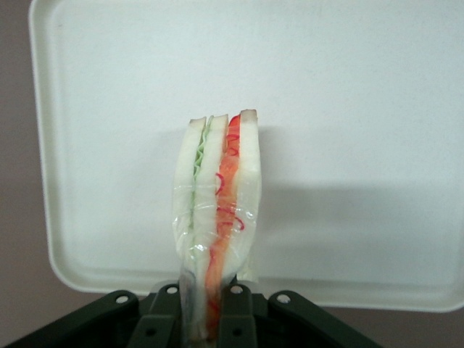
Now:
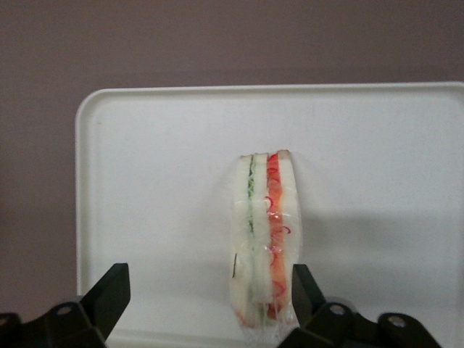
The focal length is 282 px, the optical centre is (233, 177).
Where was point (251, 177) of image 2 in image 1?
moved
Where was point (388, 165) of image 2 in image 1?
[402, 77]
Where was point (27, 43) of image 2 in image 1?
out of view
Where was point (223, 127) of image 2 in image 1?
[214, 32]
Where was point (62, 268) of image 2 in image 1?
[29, 203]
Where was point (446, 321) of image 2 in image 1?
[448, 245]
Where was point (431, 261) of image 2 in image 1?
[439, 184]
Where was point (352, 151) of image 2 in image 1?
[363, 60]
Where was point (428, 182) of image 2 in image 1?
[445, 96]
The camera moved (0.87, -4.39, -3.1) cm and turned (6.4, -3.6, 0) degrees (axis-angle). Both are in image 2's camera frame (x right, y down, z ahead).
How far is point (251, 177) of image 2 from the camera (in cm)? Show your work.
Same point in image 1: it moved, so can't triangulate
Depth by eye ≈ 23.3 cm
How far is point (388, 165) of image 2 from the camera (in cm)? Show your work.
Same point in image 1: (402, 77)
Lens distortion: small
With the camera's turn undone = (402, 77) rotated by (-6.4, 3.6, 0) degrees = (421, 108)
Parallax in y = 108 - 165 = -57 px
Pixels from centre = 108 - 177 = -69 px
Depth = (focal length * move down - pixels from centre * move ahead) / parallax = (282 * (-4.39) - (-69) * (-3.1)) / (-57) = (-1237.98 - 213.9) / (-57) = -1451.88 / (-57) = 25.5 cm
